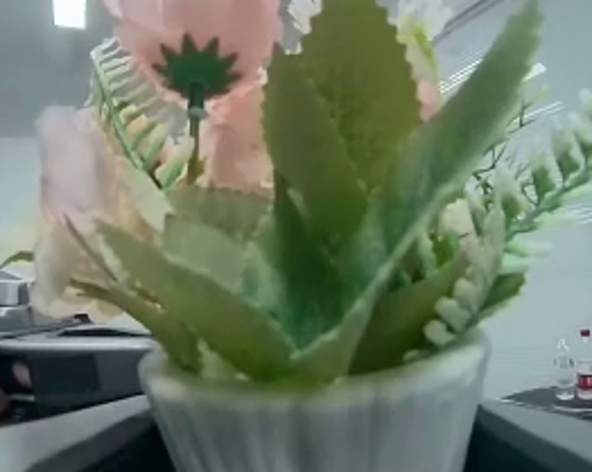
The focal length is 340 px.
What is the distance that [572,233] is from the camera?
1.079 m

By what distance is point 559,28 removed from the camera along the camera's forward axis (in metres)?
1.030

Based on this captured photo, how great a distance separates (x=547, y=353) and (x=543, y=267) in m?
0.359

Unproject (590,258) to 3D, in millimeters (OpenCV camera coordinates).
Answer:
(1092, 89, 1018)

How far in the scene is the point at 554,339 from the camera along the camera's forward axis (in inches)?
44.82

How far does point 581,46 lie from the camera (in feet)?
3.161

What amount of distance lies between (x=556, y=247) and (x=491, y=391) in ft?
2.434

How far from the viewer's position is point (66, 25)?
1.707 meters

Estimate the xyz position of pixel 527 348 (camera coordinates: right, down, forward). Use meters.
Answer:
(0.980, 0.488, 1.239)

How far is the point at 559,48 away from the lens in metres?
1.050

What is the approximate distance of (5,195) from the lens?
2.581 meters

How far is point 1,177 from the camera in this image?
2.568 meters

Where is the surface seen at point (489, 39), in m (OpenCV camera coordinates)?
(0.899, -0.925, 1.325)

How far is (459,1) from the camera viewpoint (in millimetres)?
1385
